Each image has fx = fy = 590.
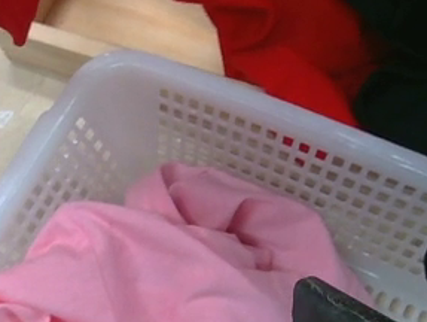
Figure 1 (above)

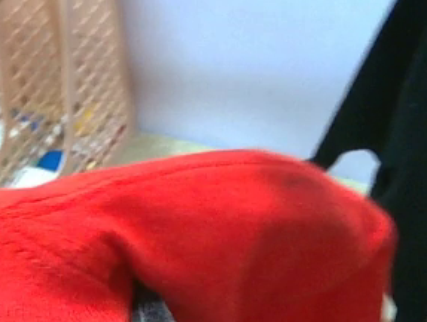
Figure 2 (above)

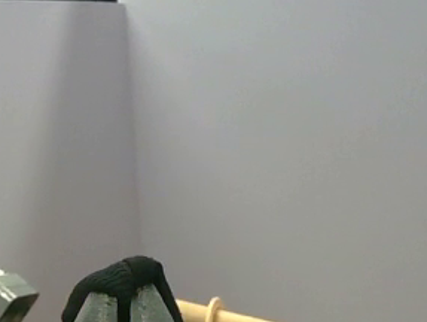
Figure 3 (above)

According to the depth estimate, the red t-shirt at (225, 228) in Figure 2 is 5.2 inches from the camera.
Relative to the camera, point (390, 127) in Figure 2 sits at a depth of 16.9 inches.
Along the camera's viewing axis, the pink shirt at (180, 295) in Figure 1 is 13.2 inches out.
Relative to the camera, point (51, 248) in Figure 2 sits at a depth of 4.2 inches.
